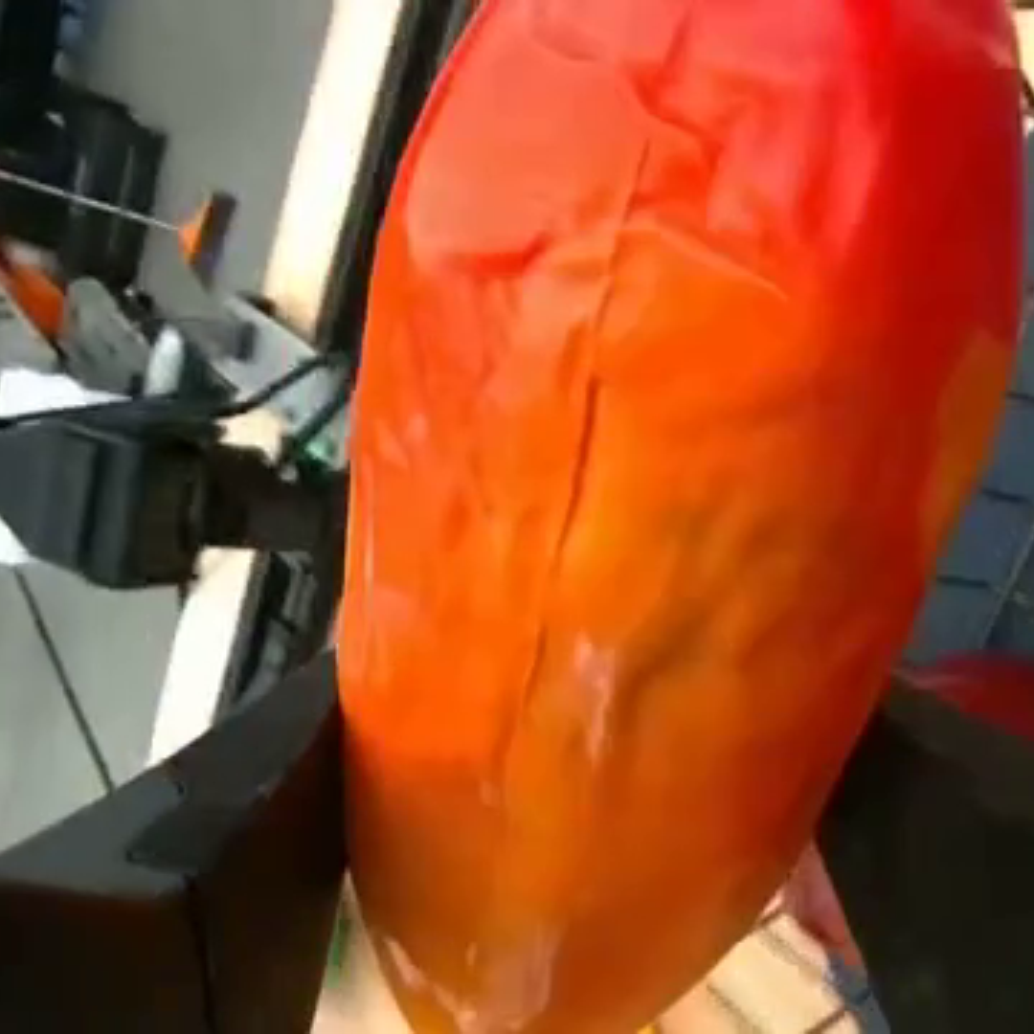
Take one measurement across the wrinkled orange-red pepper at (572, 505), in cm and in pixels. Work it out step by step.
Physical span ≈ 4.8 cm
Opposite edges: (355, 492), (948, 530)
Apparent span = √((948 - 355)² + (530 - 492)²) = 594 px
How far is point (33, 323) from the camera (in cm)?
252.8
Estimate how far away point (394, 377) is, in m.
0.07
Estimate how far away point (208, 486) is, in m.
0.47
